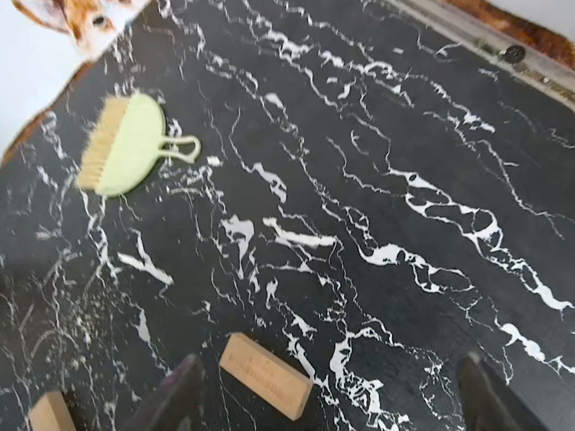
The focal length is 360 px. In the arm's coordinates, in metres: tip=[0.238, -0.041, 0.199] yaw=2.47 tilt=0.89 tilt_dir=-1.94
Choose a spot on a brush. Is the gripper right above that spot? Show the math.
Brush: at (127, 139)
Spot straight below the gripper: (427, 339)
Gap right in the picture ≈ -0.322 m
Gap up in the picture ≈ 0.191 m
Picture right, in the arm's axes = (cos(yaw), sin(yaw)) = (cos(2.47), sin(2.47)) = (-0.783, 0.622)
Picture up, in the arm's axes = (-sin(yaw), cos(yaw)) = (-0.622, -0.783)
Move = gap right × picture right + gap up × picture up = -0.322 × (-0.783, 0.622) + 0.191 × (-0.622, -0.783) = (0.133, -0.350) m
Target = tip + move = (0.238, -0.041) + (0.133, -0.350) = (0.371, -0.391) m
Length of the move = √(0.133² + (-0.350)²) = 0.374 m
Lined up (within 0.02 m)? 0.374 ≥ 0.02, so no
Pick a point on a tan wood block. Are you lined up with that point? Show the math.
Tan wood block: at (253, 366)
Spot straight below the gripper: (427, 339)
Gap right in the picture ≈ -0.133 m
Gap up in the picture ≈ -0.021 m
Picture right, in the arm's axes = (cos(yaw), sin(yaw)) = (cos(2.47), sin(2.47)) = (-0.783, 0.622)
Picture up, in the arm's axes = (-sin(yaw), cos(yaw)) = (-0.622, -0.783)
Move = gap right × picture right + gap up × picture up = -0.133 × (-0.783, 0.622) + (-0.021) × (-0.622, -0.783) = (0.117, -0.066) m
Target = tip + move = (0.238, -0.041) + (0.117, -0.066) = (0.355, -0.107) m
Length of the move = √(0.117² + (-0.066)²) = 0.134 m
Lined up (within 0.02 m)? 0.134 ≥ 0.02, so no
